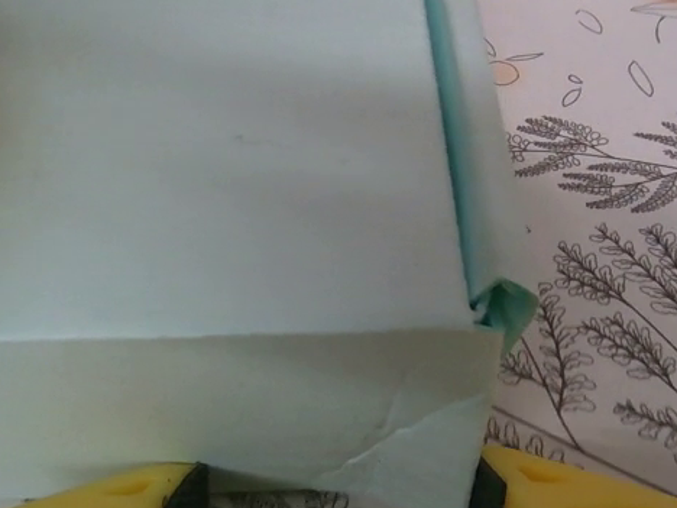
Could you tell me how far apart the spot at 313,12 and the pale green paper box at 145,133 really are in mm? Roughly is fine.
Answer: 37 mm
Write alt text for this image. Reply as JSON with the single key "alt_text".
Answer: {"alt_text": "Close-up of a folded pale green paper object on a leaf-patterned surface, with yellow and black gripper tips at the bottom."}
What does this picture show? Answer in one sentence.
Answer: A pale green folded paper object, like a shallow box or tray, lies on a pinkish surface printed with dark leafy sprigs, with two yellow and black gripper fingers at the bottom edge.
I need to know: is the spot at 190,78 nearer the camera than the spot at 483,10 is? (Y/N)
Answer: Y
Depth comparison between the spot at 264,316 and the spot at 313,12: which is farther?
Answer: the spot at 313,12
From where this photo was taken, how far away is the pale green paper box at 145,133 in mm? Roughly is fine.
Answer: 83 mm
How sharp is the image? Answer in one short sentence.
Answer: It is a little soft and grainy, but the main shapes are clear.
